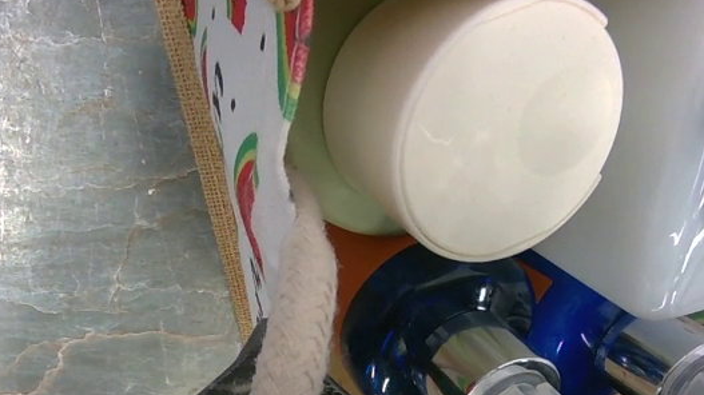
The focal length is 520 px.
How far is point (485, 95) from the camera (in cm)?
8.3
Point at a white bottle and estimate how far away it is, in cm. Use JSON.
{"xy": [632, 243], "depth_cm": 11.3}
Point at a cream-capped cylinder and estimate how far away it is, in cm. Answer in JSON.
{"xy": [472, 103], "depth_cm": 8.3}
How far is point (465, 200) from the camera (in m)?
0.091
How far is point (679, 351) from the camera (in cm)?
13.4
